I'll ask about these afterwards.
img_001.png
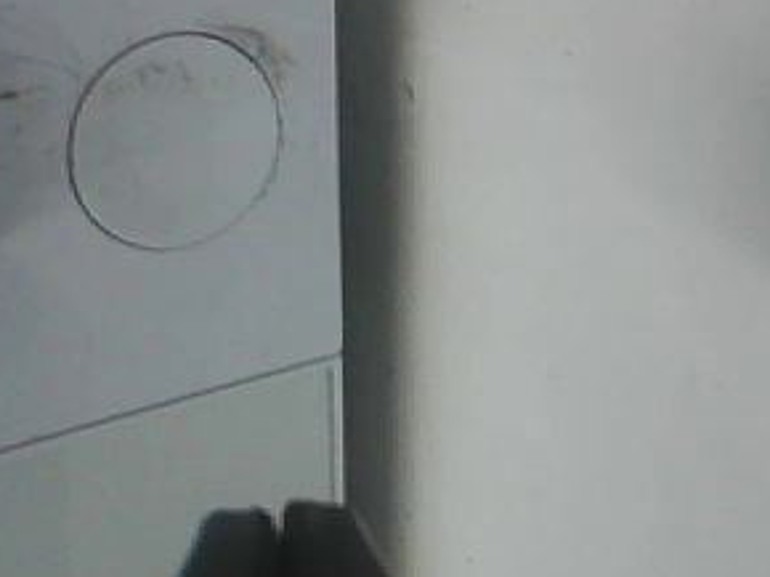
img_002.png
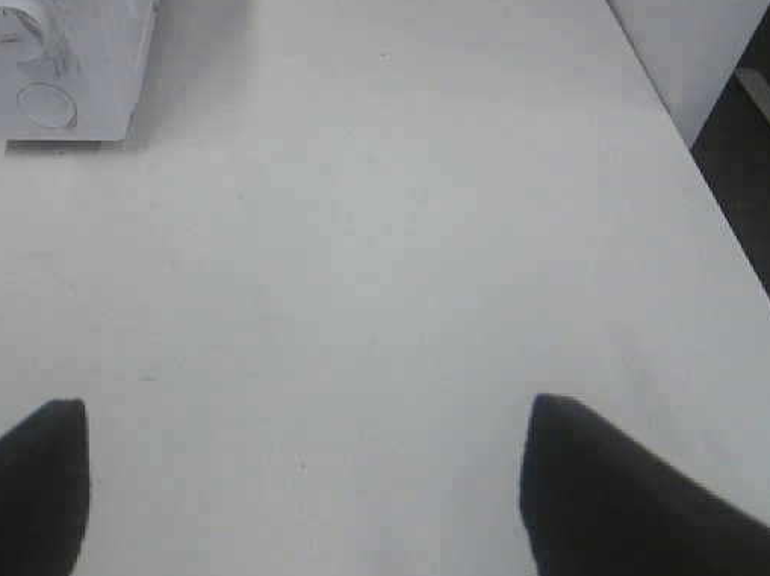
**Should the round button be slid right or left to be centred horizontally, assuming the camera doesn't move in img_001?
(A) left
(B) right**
(B)

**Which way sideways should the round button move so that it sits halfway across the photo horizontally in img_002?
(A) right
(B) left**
(A)

